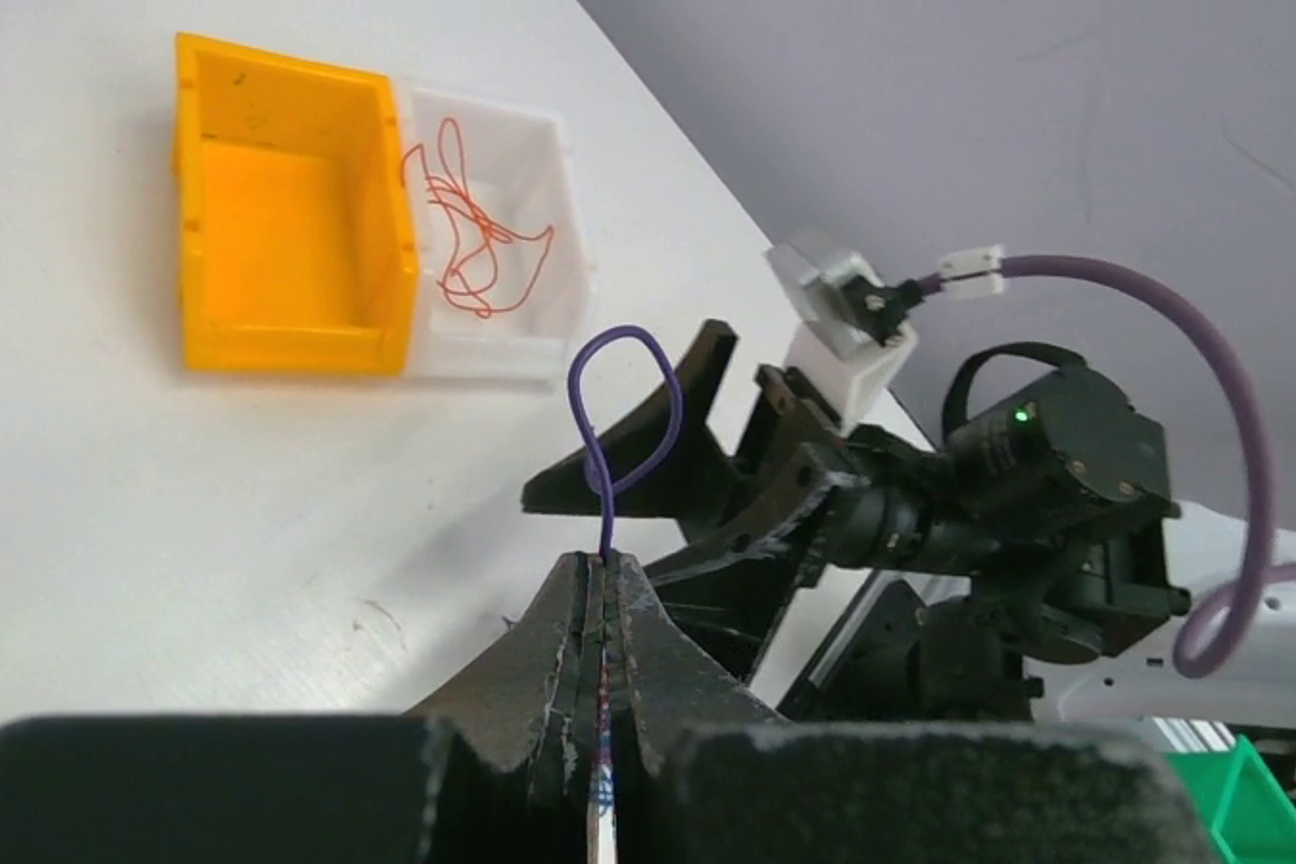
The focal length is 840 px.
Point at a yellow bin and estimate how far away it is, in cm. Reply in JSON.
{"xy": [294, 219], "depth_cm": 53.1}
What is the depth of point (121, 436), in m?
0.446
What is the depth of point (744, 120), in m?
0.747
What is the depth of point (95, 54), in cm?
50.8
